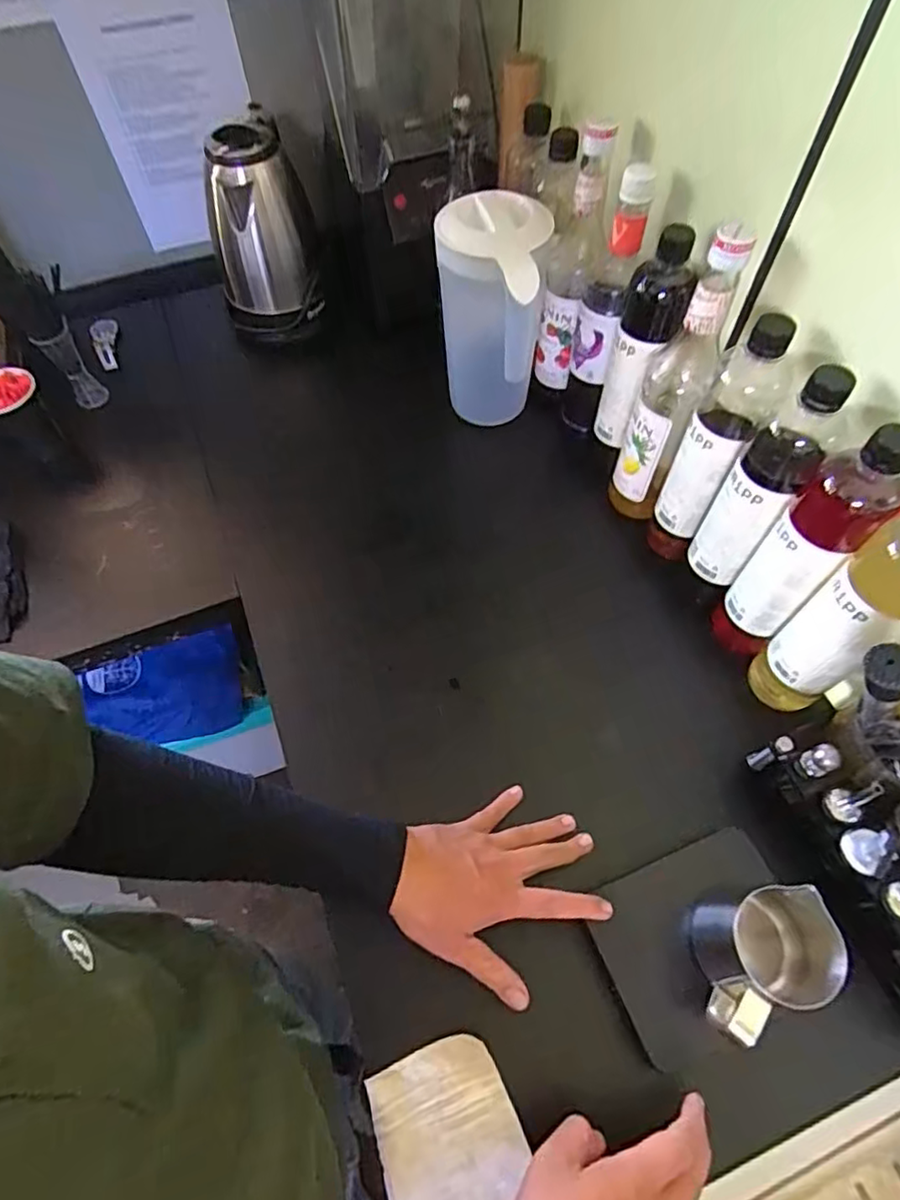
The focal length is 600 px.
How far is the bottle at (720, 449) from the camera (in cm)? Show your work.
Endpoints: (791, 318), (651, 550)
Actual size ≈ 26.5 cm
Apparent size = √((791 − 651)² + (550 − 318)²) = 271 px
Distance from the camera = focal length × actual size ÷ apparent size = 600 × 26.5 ÷ 271 = 58.7 cm
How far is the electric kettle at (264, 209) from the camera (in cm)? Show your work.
Endpoints: (249, 104), (303, 338)
Actual size ≈ 33.9 cm
Apparent size = √((303 − 249)² + (338 − 104)²) = 240 px
Distance from the camera = focal length × actual size ÷ apparent size = 600 × 33.9 ÷ 240 = 84.8 cm
